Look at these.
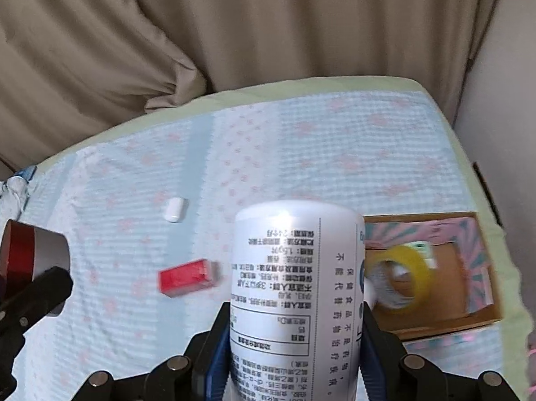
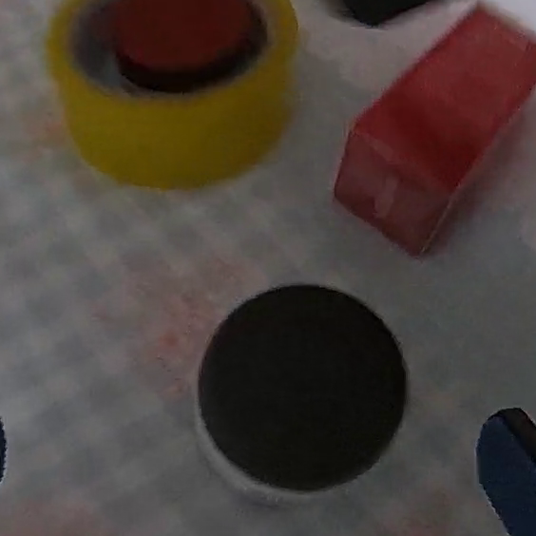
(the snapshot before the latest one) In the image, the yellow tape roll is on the right.
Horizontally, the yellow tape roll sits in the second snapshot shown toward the left.
